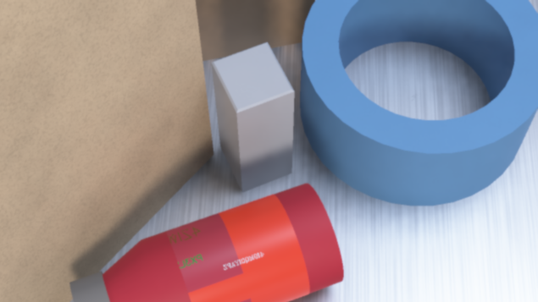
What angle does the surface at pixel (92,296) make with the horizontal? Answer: roughly 3 deg
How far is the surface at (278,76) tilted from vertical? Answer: roughly 89 deg
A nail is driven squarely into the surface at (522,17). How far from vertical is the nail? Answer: roughly 0 deg
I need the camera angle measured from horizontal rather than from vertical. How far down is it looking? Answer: roughly 60 deg
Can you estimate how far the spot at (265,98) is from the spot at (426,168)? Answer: roughly 7.6cm
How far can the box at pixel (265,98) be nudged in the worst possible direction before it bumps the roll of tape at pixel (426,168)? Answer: roughly 1.4cm
